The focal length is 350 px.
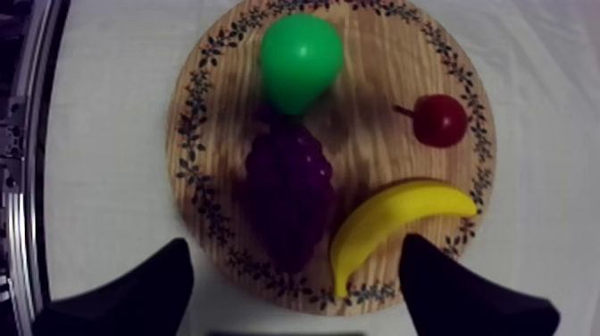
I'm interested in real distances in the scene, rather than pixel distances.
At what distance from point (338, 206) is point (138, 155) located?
6.86 inches

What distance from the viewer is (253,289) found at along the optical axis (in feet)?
0.88

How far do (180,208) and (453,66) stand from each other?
0.28 m

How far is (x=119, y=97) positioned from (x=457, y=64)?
31.3cm

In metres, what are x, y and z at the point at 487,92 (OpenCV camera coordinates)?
(0.181, -0.079, 0.317)

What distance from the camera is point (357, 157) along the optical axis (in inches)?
11.58

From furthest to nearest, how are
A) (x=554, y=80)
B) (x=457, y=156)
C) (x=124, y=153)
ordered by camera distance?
(x=554, y=80)
(x=457, y=156)
(x=124, y=153)

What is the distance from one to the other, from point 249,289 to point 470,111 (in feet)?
0.84

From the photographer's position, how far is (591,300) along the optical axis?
34.8 cm

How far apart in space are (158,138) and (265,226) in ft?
0.38

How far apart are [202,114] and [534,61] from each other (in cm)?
36.3

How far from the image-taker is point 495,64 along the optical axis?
1.048 feet

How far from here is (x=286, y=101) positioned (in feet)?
0.85

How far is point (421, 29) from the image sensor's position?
0.991ft

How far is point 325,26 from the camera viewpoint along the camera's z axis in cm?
24.1

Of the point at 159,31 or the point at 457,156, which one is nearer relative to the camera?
the point at 159,31

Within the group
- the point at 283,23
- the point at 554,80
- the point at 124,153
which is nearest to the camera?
the point at 283,23

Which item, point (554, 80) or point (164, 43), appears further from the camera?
point (554, 80)

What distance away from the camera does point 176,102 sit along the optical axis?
26.4 cm

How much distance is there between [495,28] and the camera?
0.32 metres

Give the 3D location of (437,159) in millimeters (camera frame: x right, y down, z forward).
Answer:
(117, -9, 303)

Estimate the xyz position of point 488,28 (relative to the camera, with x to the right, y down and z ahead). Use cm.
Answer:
(19.5, -15.4, 32.0)

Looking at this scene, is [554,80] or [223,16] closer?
[223,16]
